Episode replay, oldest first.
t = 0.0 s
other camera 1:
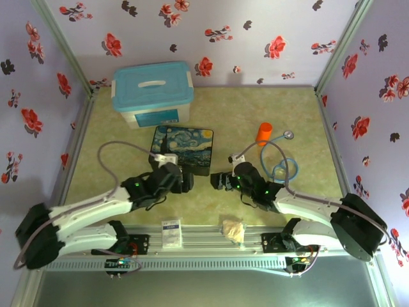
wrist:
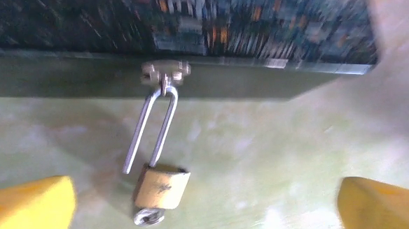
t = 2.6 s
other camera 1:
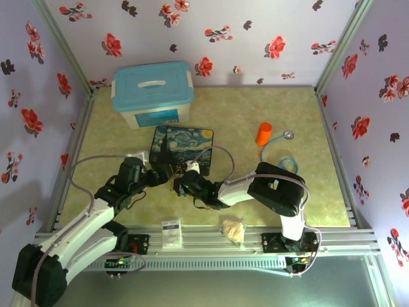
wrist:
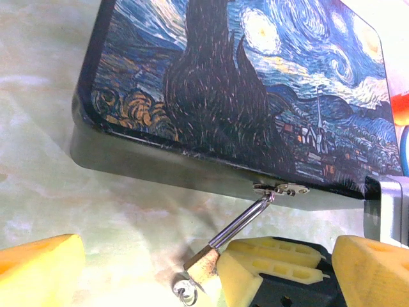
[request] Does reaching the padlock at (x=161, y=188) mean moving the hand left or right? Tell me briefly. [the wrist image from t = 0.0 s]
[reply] From what I can see, left.
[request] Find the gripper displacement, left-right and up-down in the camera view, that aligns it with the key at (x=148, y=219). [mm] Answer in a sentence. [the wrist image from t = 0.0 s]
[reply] Slide 37 mm to the left and 90 mm down.
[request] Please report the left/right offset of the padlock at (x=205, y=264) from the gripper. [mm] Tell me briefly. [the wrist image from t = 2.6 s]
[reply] 1 mm to the left, more or less.
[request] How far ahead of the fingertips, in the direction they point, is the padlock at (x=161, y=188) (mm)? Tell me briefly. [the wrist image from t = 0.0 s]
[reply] Around 49 mm to go.
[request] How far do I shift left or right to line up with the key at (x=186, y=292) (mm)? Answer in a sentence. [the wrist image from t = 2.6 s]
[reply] It comes to 15 mm to the left.
